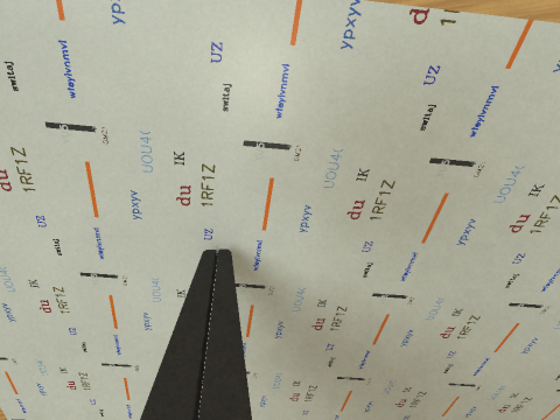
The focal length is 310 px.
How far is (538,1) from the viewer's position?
0.078 metres

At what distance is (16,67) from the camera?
6.9 centimetres

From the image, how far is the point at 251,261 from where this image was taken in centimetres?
10.8

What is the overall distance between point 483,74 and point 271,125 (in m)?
0.054

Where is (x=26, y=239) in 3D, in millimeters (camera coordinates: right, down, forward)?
(-86, 10, 94)

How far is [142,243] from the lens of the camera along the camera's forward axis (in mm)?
99

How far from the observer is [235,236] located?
0.102 metres

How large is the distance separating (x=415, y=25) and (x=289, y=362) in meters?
0.131

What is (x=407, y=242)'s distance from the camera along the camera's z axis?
0.110m

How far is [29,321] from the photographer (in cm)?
11.3

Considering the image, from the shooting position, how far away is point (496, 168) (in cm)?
9.9

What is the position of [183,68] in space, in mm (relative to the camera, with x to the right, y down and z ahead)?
(-24, -35, 74)

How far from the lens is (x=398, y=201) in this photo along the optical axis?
0.101 metres

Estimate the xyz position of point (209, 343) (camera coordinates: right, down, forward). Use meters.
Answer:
(-0.017, 0.031, 0.070)
